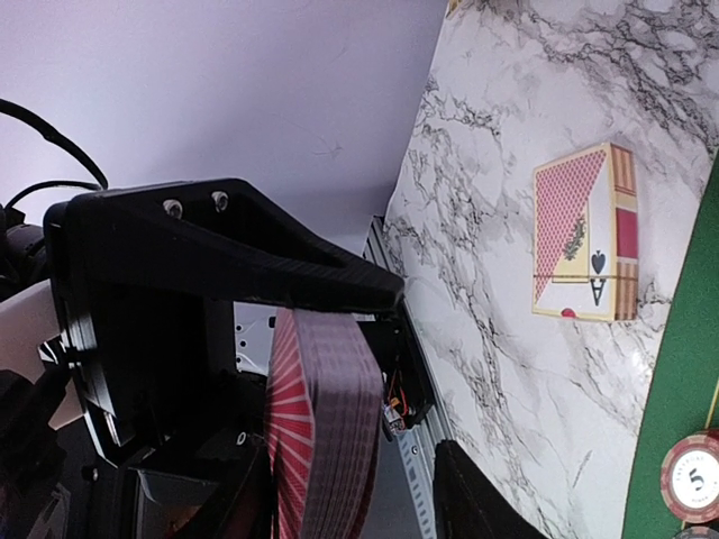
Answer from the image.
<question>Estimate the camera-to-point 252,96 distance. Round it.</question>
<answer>Approx. 0.45m.</answer>
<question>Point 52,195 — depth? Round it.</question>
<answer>Approx. 0.48m.</answer>
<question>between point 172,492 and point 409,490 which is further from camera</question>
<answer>Point 409,490.</answer>
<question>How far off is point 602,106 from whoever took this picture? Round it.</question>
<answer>Approx. 0.18m.</answer>
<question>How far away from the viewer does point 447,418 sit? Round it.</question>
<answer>Approx. 0.34m.</answer>
